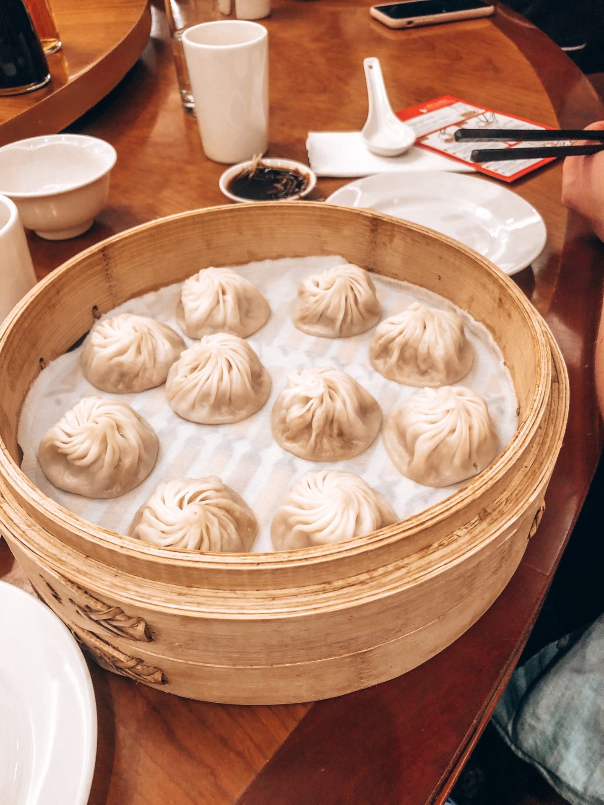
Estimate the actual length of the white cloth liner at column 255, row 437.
10.0 inches.
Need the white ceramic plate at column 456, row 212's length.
5.3 inches.
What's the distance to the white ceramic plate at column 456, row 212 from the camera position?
21.1 inches.
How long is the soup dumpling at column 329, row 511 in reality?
2.1 inches.
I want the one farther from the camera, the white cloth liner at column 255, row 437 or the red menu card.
The red menu card.
